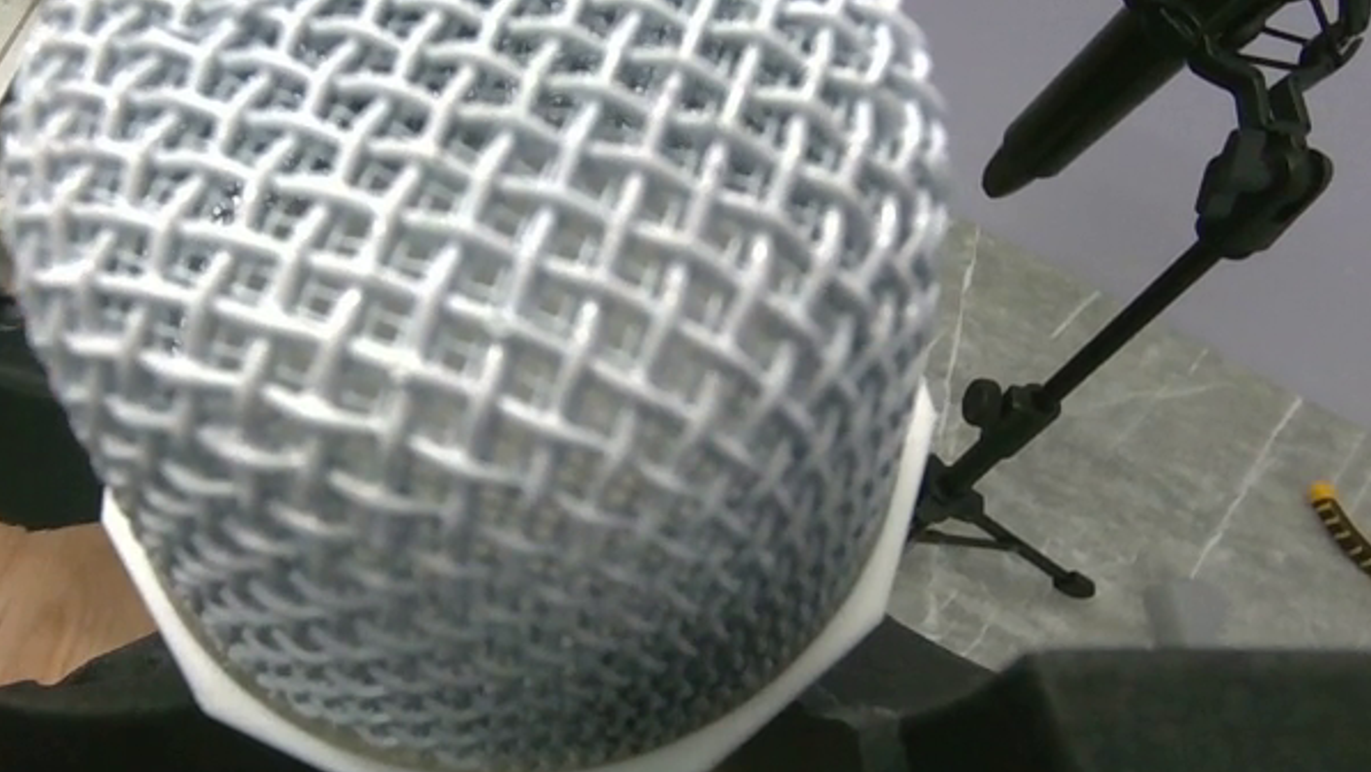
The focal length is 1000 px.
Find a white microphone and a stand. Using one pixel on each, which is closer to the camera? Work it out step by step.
White microphone: pixel (474, 164), depth: about 6.0 cm
Stand: pixel (1264, 178), depth: about 30.6 cm
Comparison: 6.0 < 30.6
Closer: white microphone
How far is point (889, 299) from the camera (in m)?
0.065
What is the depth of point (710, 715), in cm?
7.2
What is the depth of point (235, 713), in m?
0.064
